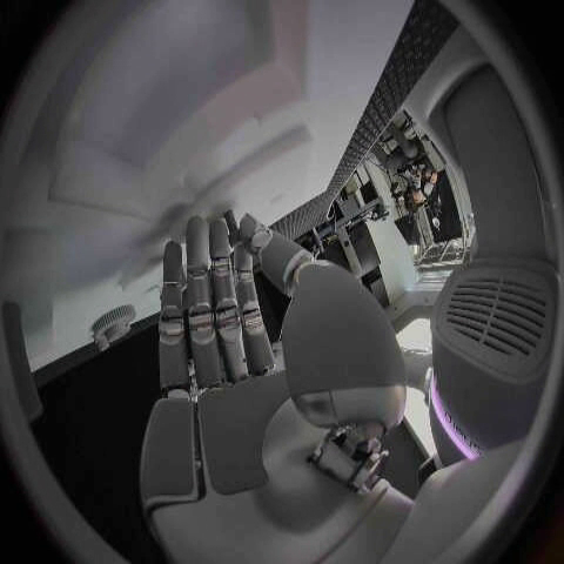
depth from camera for the point at (394, 233)
110.2 in
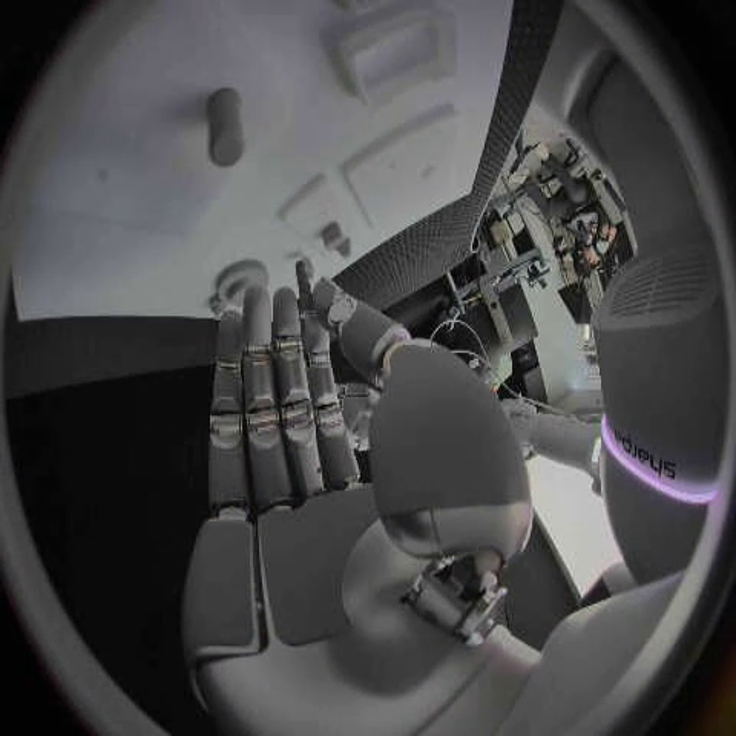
depth from camera for the point at (537, 296)
98.4 in
